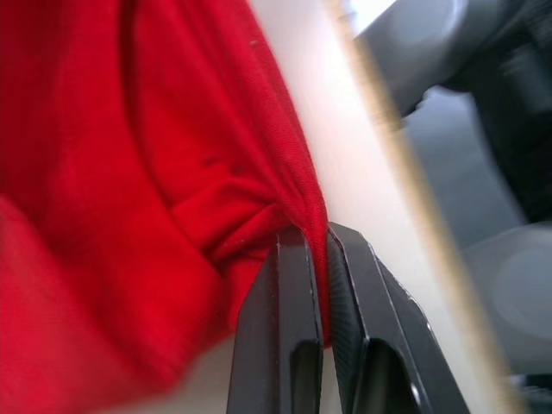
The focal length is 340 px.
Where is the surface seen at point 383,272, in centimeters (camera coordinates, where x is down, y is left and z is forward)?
(1.4, -2.2, 7.1)

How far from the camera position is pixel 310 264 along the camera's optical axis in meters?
0.07

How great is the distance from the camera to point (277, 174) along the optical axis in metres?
0.09

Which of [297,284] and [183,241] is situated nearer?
[297,284]

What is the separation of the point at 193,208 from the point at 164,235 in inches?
0.46

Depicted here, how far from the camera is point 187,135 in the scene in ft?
0.38

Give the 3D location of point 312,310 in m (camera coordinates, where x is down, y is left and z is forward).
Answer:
(0.019, -0.007, 0.063)

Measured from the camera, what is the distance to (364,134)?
0.331ft

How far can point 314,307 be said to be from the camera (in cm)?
6.3

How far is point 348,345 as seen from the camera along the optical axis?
65mm

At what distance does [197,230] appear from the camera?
10.1 cm

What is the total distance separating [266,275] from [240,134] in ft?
0.15

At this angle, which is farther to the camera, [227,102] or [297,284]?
[227,102]

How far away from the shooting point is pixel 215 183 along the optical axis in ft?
0.35

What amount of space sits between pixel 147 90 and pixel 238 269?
71 mm

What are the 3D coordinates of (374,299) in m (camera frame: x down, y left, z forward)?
(0.018, -0.019, 0.065)

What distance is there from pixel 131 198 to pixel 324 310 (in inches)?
2.73

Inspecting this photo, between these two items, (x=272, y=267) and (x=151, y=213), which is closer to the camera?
(x=272, y=267)

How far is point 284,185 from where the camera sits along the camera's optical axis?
0.09m

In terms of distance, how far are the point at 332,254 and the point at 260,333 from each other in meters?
0.03

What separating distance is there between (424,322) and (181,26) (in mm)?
108
